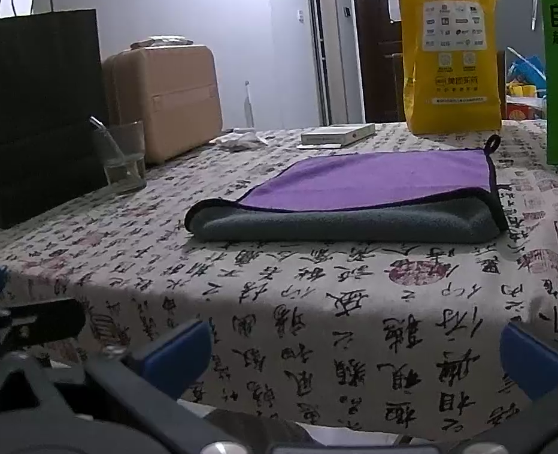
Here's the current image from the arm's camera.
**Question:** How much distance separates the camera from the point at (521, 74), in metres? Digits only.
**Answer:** 2.539

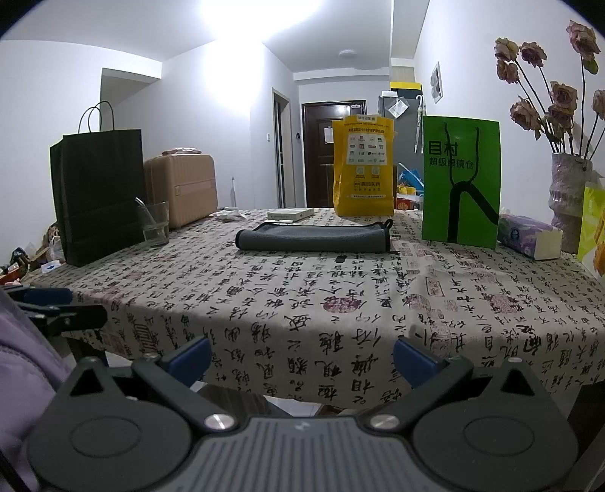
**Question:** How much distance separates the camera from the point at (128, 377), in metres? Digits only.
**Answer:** 0.069

